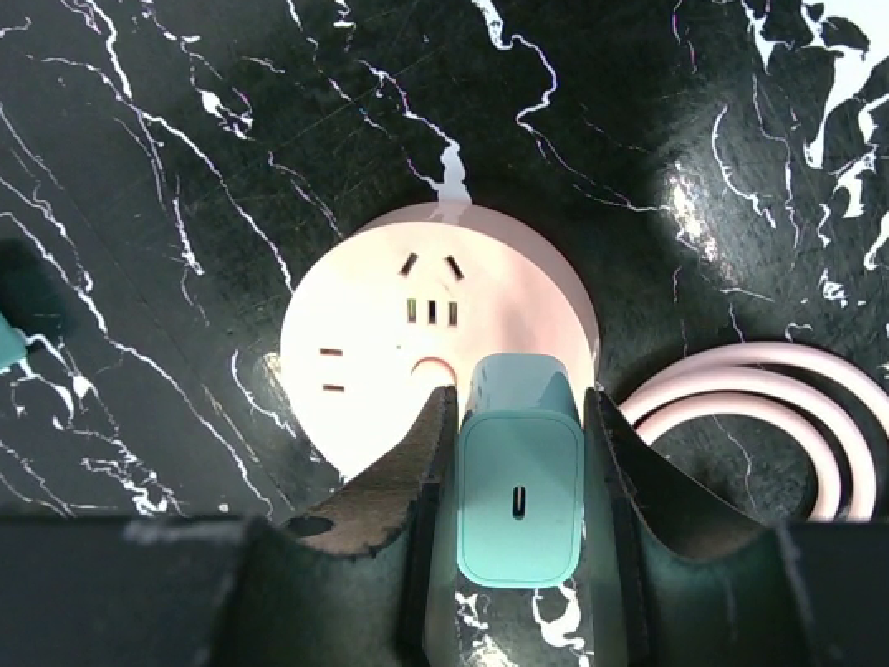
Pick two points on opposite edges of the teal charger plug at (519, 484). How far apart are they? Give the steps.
Actual size ~ 5.4 cm
Opposite edges: (519, 355), (519, 586)
Size in pixels = 586 - 355 = 231 px
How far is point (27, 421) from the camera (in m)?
0.265
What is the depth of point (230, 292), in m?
0.232
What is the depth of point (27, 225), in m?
0.233
